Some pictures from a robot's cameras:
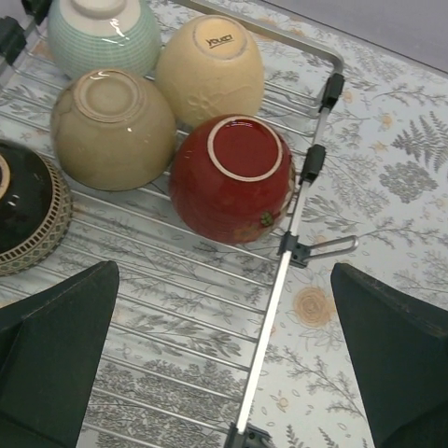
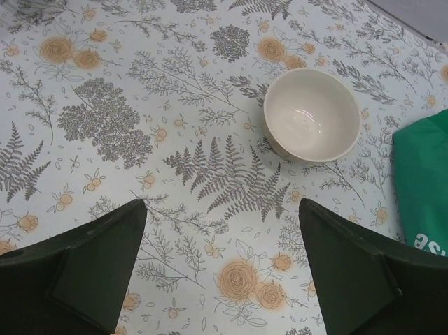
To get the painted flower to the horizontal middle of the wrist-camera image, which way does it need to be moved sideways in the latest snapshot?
right
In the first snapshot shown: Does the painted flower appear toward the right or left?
right
